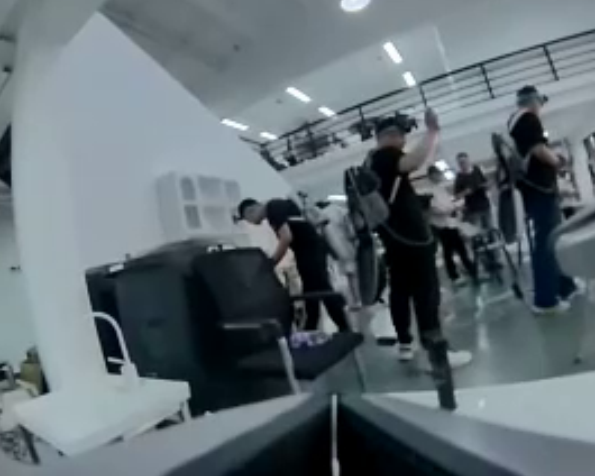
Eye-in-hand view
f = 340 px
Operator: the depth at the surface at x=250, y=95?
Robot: The depth is 711.7 centimetres.
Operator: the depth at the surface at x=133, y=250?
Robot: The depth is 282.4 centimetres.
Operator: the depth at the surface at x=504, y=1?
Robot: The depth is 494.3 centimetres.
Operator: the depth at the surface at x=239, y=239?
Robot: The depth is 373.0 centimetres.
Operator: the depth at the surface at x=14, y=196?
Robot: The depth is 153.2 centimetres.
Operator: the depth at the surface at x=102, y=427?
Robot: The depth is 88.7 centimetres.
